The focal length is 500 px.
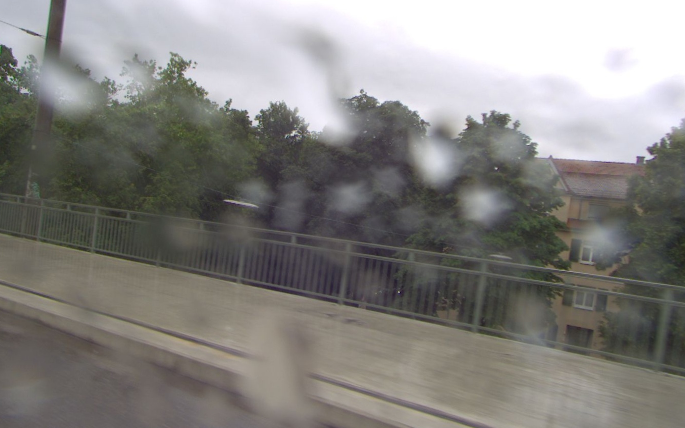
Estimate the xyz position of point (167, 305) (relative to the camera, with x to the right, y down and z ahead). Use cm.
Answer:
(-256, 129, 715)

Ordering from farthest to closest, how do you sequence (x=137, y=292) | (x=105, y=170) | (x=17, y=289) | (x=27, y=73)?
(x=27, y=73) → (x=105, y=170) → (x=137, y=292) → (x=17, y=289)

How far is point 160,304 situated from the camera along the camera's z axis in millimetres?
7106

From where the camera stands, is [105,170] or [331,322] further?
[105,170]

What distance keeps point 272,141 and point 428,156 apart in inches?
602

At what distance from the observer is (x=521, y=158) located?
93.2ft

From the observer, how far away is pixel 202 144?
28904 mm

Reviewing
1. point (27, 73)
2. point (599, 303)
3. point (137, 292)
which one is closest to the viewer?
point (137, 292)

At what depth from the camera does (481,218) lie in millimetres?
28377

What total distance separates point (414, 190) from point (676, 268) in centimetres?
1940

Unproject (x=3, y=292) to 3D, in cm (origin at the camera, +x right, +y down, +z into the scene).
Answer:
(-469, 104, 661)

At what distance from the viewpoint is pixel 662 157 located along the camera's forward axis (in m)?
26.9

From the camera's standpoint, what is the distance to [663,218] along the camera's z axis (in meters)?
28.7

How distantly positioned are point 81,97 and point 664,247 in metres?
32.3

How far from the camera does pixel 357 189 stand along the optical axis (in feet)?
126

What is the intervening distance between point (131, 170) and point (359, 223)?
17.0 meters

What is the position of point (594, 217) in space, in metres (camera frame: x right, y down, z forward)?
(19.11, 0.29, 39.94)

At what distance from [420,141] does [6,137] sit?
29.4m

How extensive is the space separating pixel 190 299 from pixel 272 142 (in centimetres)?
3825

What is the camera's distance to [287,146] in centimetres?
5436

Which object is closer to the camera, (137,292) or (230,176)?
(137,292)

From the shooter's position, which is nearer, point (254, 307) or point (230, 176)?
point (254, 307)

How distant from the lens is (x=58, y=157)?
22.6m
